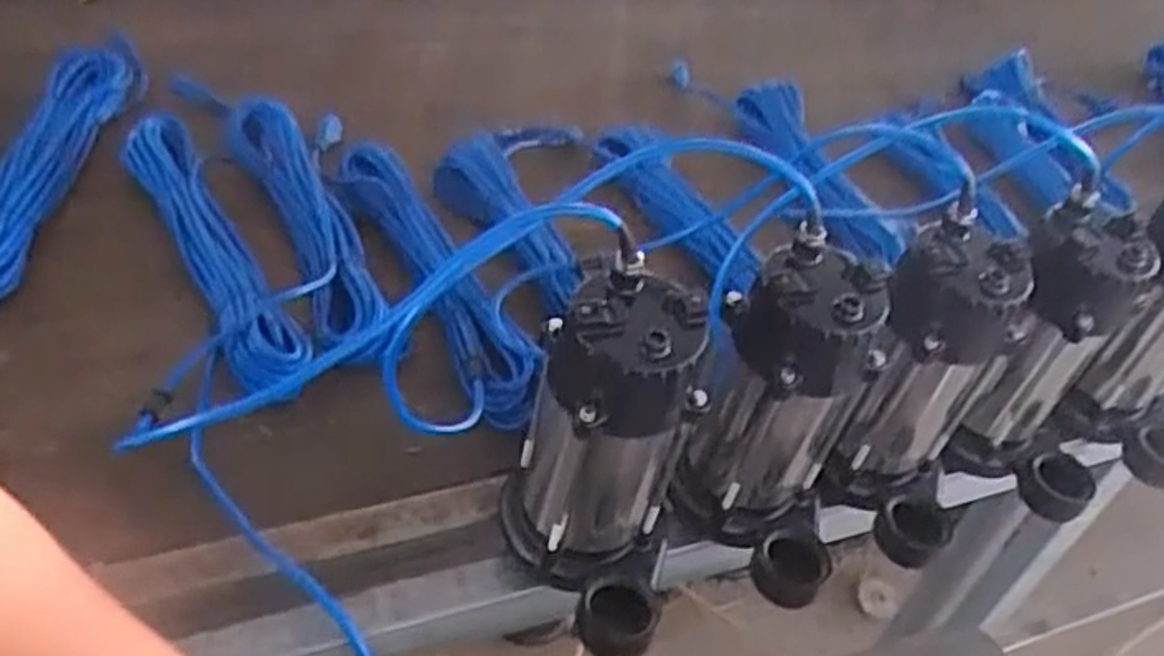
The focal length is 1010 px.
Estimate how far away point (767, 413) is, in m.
0.656
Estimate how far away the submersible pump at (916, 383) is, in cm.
75.0
